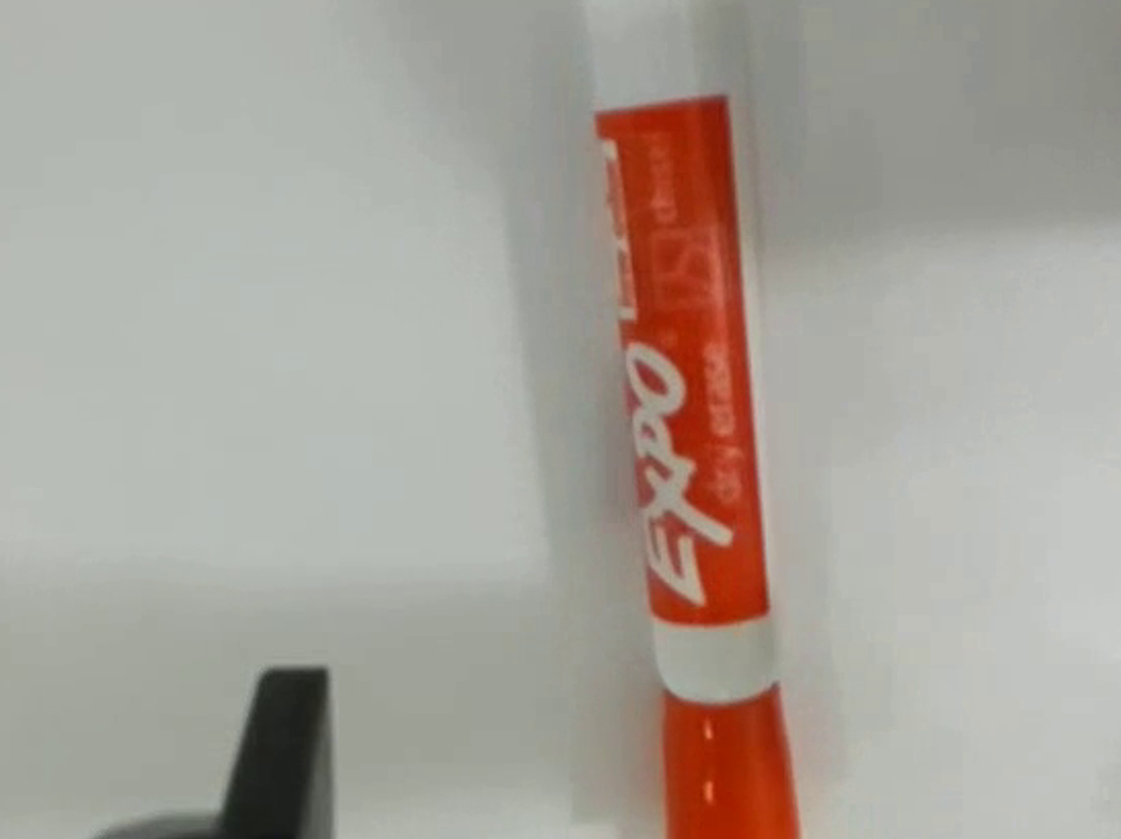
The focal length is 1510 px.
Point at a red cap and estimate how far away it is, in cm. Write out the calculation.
Location: (731, 786)
Endpoints: (664, 793), (793, 788)
Apparent size = √((793 − 664)² + (793 − 788)²) = 129 px
True size ≈ 1.8 cm
Distance from the camera = focal length × true size ÷ apparent size = 1510 × 1.8 ÷ 129 = 21.1 cm
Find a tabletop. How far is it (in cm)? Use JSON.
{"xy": [50, 325], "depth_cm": 19.9}
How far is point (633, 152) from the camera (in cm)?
18.6
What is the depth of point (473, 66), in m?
0.192
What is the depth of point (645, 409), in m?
0.196
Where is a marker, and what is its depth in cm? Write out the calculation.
Location: (690, 407)
Endpoints: (629, 425), (754, 414)
Apparent size = √((754 − 629)² + (425 − 414)²) = 125 px
True size ≈ 1.6 cm
Distance from the camera = focal length × true size ÷ apparent size = 1510 × 1.6 ÷ 125 = 19.3 cm
